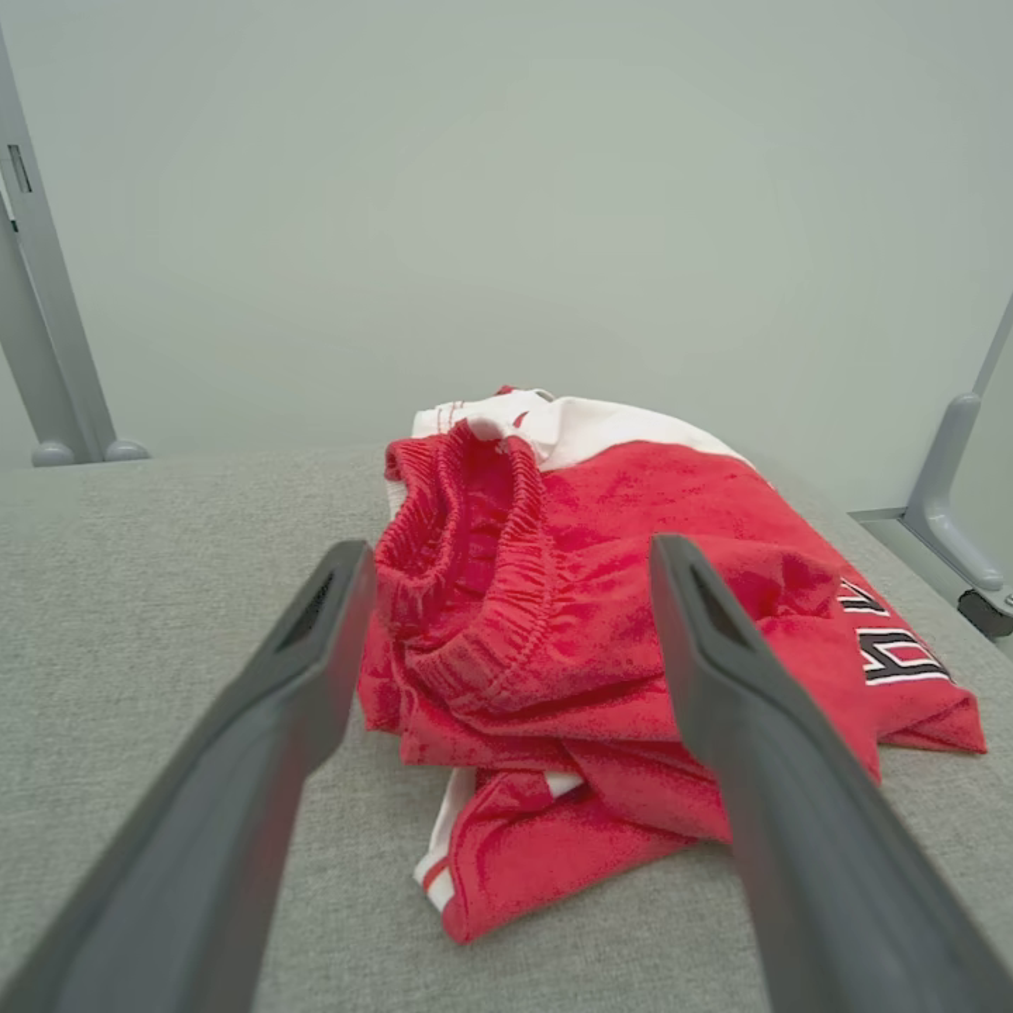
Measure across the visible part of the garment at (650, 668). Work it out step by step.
True size ≈ 15.6 cm
Endpoints: (551, 399), (713, 838)
Size in the image = √((713 − 551)² + (838 − 399)²) = 468 px
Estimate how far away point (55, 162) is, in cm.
53.8
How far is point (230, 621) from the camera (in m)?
0.27
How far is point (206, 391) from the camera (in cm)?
65.7
